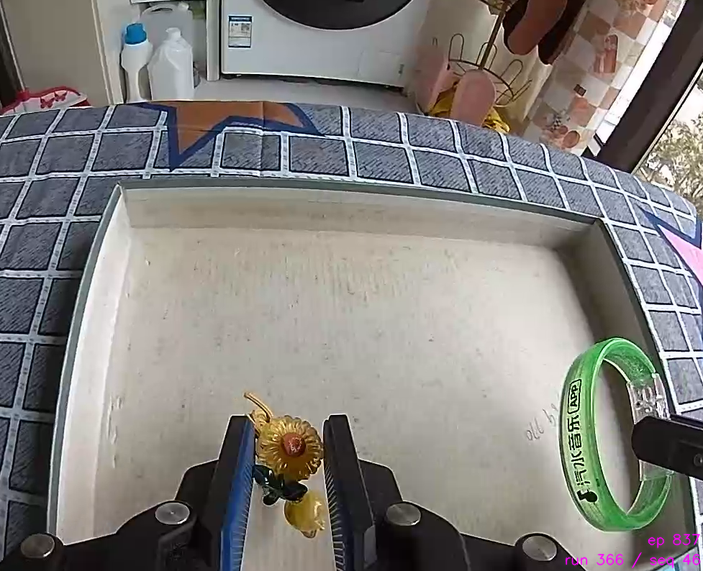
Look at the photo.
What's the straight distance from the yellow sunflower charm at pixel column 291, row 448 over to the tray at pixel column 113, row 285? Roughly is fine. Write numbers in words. Thirteen centimetres
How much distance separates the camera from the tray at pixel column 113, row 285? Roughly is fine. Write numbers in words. Nineteen centimetres
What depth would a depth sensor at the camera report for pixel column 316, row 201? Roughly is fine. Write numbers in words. Twenty-three centimetres
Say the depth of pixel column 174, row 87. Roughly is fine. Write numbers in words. One hundred five centimetres
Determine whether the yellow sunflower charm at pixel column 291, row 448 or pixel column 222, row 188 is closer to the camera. The yellow sunflower charm at pixel column 291, row 448
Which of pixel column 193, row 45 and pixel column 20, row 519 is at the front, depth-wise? Pixel column 20, row 519
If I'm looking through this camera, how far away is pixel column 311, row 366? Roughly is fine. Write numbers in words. Twenty centimetres
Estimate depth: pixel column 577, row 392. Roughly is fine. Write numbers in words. Fourteen centimetres
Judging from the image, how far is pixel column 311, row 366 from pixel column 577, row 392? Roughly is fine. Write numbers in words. Twelve centimetres
